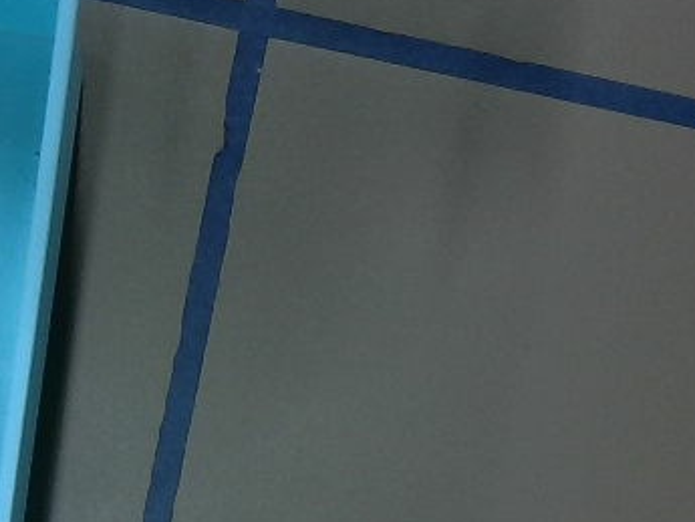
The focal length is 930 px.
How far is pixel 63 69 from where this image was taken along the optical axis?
8.43 inches

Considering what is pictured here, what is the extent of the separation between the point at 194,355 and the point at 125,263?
0.04 m

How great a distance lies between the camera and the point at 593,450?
1.148 feet

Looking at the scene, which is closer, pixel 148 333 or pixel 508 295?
pixel 148 333

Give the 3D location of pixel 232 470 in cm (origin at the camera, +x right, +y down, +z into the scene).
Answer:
(-4.1, 7.5, 32.7)

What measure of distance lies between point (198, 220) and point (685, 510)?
0.688 feet

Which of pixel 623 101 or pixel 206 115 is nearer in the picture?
pixel 206 115

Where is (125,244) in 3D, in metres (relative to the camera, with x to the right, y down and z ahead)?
(-0.076, -0.006, 0.316)

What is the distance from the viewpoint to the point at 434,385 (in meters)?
0.34

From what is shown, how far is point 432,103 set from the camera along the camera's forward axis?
0.33m

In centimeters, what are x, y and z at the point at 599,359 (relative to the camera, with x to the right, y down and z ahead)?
(9.0, 3.6, 34.8)

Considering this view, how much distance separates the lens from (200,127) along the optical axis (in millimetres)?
319

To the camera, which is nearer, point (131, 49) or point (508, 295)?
point (131, 49)

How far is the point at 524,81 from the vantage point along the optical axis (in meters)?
0.34

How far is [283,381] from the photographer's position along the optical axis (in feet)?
1.08

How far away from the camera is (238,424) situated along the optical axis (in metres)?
0.33

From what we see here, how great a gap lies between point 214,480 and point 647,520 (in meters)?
0.16

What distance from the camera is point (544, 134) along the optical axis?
1.115 feet

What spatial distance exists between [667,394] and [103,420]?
0.20m

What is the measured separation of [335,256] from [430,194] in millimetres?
40

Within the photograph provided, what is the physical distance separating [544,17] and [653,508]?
0.18 metres
